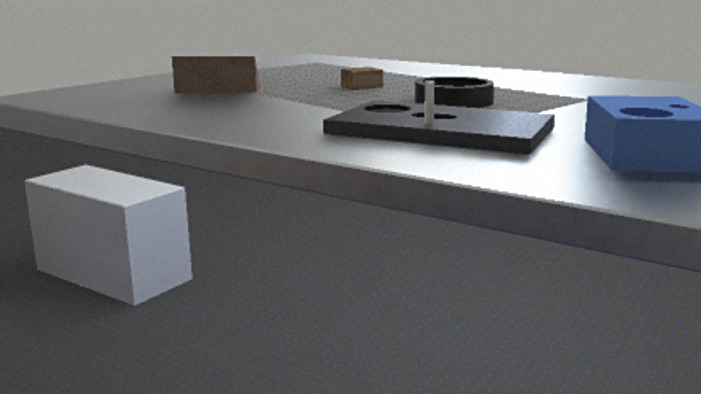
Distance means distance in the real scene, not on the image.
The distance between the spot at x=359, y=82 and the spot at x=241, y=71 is 148 millimeters.
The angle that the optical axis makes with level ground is 18°.
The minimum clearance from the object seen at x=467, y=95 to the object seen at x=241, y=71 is 204 millimeters.
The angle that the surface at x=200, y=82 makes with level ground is 90°.
